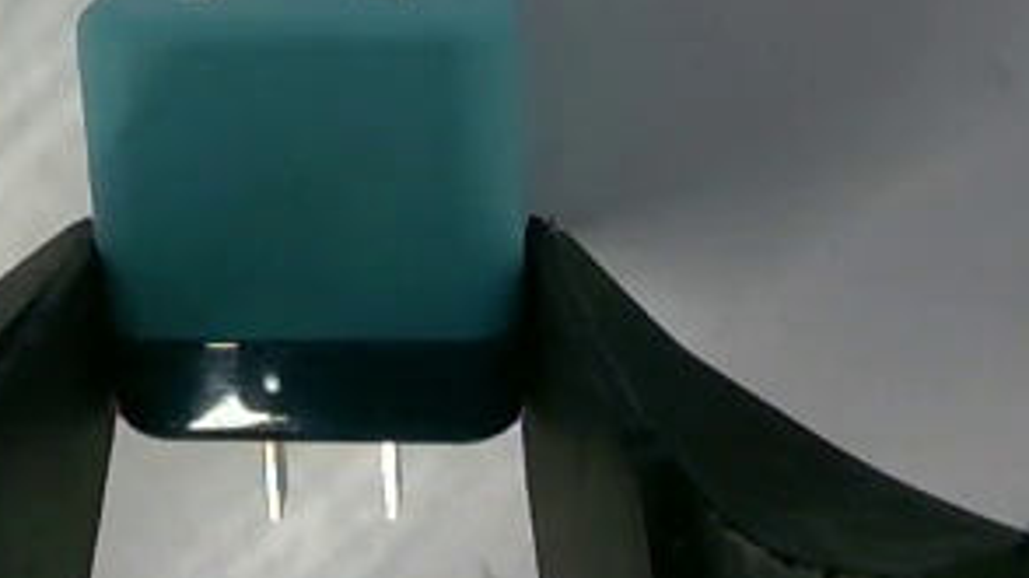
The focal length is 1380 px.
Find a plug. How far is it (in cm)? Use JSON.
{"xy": [306, 117], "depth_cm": 12.0}
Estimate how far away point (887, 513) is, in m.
0.08
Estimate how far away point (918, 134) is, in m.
0.14
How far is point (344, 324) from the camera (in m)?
0.13
